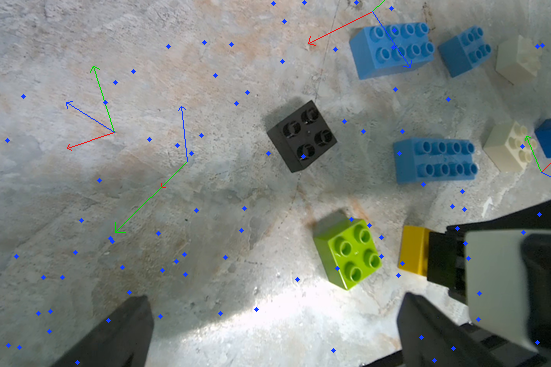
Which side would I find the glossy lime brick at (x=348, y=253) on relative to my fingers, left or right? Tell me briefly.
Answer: Should be right.
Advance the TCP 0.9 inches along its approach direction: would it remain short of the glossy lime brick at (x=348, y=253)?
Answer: yes
